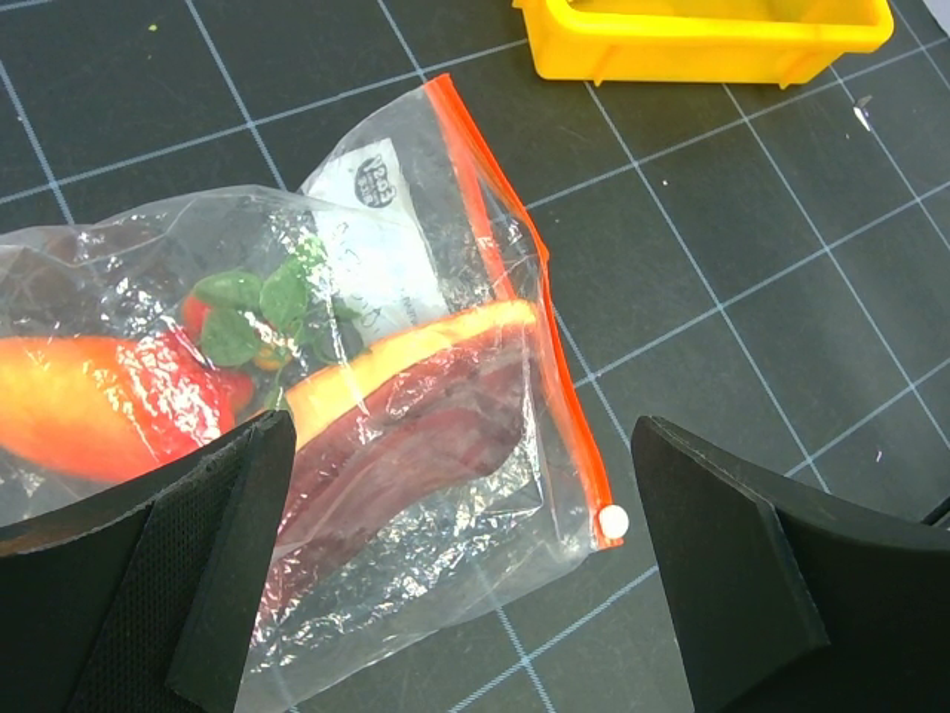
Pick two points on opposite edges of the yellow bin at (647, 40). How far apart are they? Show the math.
True span: about 23.3 cm
Edges: (530, 43), (882, 43)
Span in the image = 882 - 530 = 352 px
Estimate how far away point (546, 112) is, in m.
0.38
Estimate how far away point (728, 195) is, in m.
0.39
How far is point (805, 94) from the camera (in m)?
0.43
